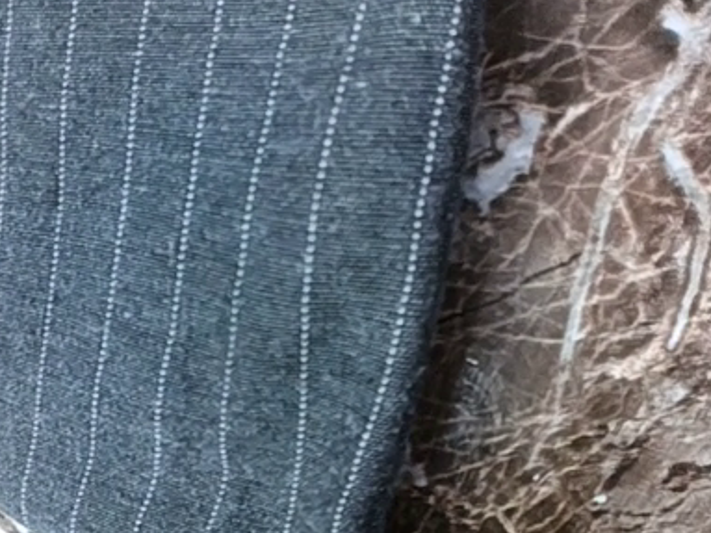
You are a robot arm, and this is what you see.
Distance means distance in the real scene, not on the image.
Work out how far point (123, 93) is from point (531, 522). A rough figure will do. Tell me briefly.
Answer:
About 0.08 m, straight-line.
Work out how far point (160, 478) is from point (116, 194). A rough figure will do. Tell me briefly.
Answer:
Straight line: 0.04 m.
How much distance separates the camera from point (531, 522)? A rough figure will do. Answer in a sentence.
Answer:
It's about 0.08 m away.
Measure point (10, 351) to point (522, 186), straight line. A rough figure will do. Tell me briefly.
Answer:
0.09 m or so.
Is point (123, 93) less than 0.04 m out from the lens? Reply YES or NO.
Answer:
NO.
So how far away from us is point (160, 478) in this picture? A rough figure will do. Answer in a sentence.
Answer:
That's 0.09 m.
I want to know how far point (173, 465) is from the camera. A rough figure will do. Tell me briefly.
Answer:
Maybe 0.09 m.
